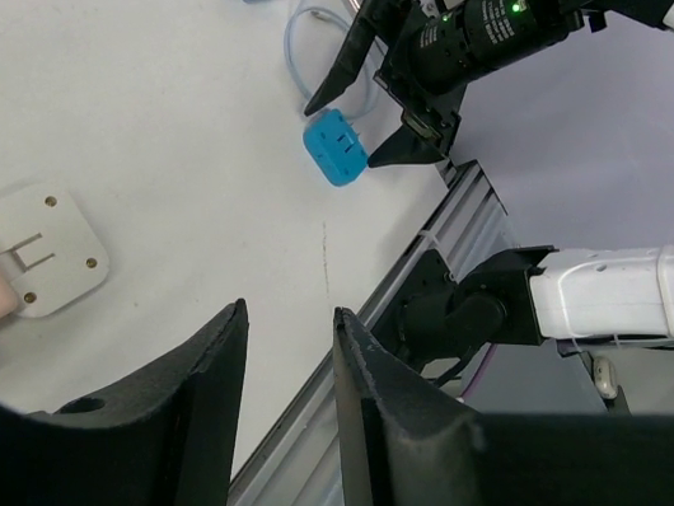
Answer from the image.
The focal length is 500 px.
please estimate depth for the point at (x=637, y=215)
about 62.4 cm

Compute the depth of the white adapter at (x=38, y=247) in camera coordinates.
about 25.7 cm

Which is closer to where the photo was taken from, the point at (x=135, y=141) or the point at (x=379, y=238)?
the point at (x=135, y=141)

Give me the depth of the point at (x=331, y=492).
about 39.4 cm

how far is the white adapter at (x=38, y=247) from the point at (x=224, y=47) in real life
about 24.6 cm

